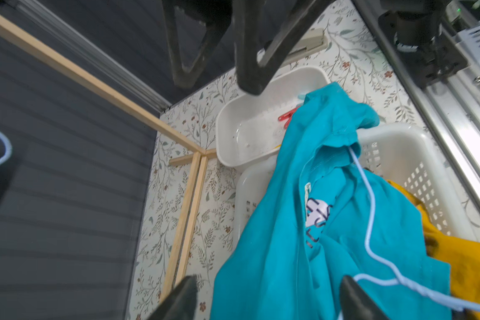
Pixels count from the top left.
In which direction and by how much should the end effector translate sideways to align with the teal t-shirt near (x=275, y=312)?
right by 7 millimeters
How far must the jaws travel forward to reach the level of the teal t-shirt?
35 millimeters
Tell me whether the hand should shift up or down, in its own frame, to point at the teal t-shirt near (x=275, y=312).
down
